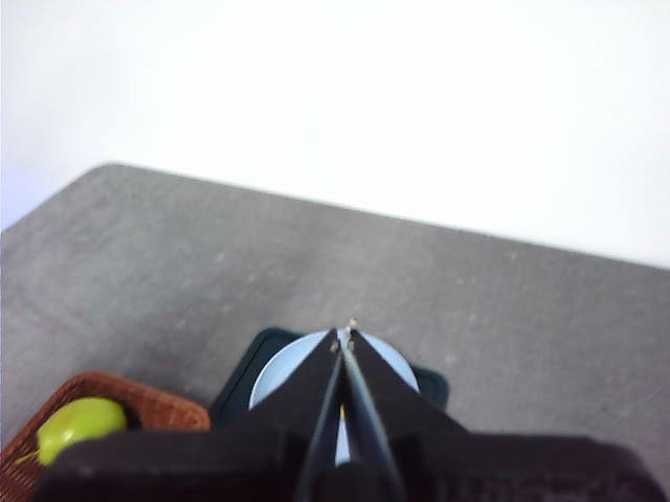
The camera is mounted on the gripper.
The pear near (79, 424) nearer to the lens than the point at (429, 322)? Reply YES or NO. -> YES
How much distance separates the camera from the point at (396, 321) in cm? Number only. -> 66.8
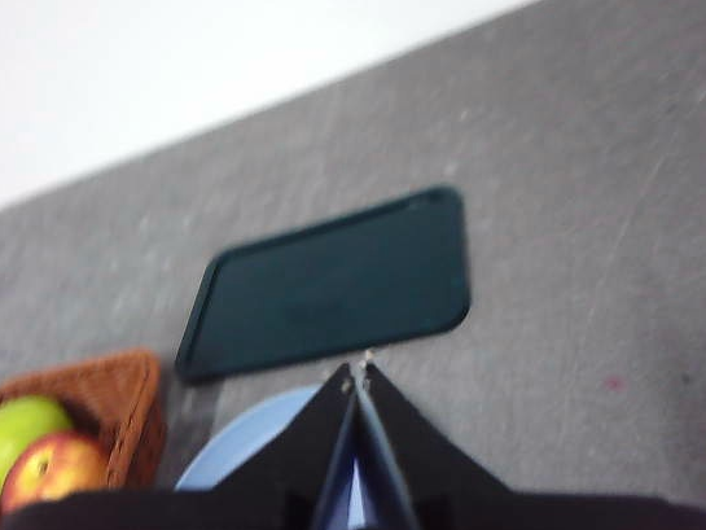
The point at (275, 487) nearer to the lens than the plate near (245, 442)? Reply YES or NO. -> YES
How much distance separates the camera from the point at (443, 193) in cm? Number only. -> 51.0
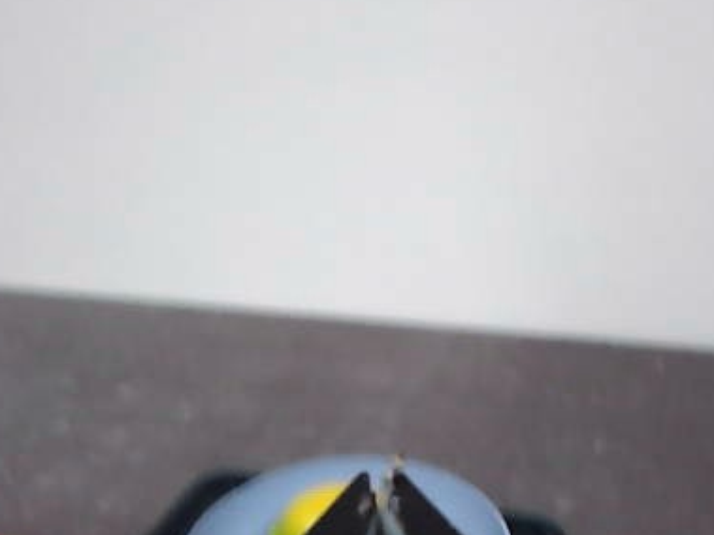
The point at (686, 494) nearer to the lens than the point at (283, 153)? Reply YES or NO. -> YES
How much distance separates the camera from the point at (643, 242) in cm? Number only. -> 76.8
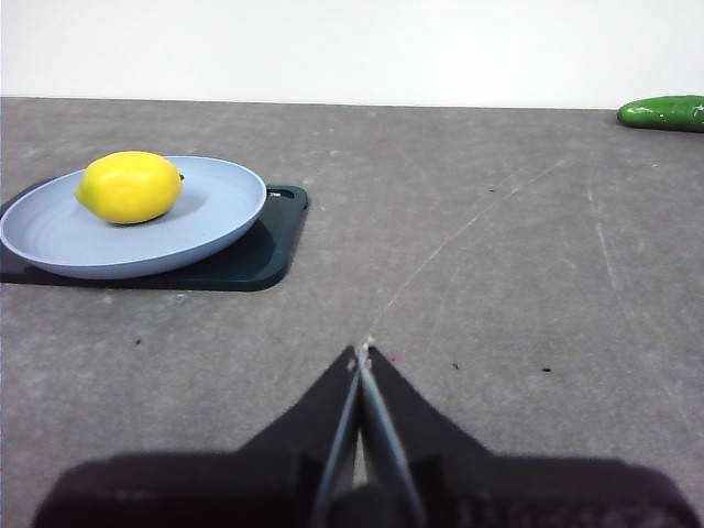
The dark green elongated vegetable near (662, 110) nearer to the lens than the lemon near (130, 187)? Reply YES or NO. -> NO
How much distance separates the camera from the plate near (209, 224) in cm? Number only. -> 41.3
